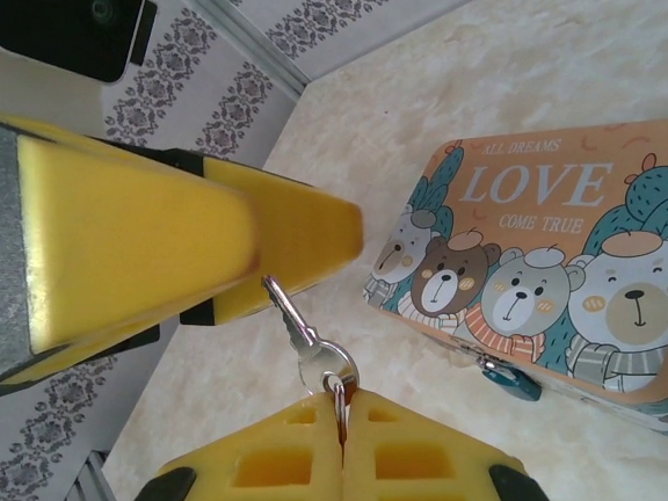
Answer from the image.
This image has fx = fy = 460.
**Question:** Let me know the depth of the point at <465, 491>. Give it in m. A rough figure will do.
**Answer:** 0.06

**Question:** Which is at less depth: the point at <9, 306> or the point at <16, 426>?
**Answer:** point at <9, 306>

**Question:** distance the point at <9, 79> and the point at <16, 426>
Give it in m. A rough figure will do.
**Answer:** 0.68

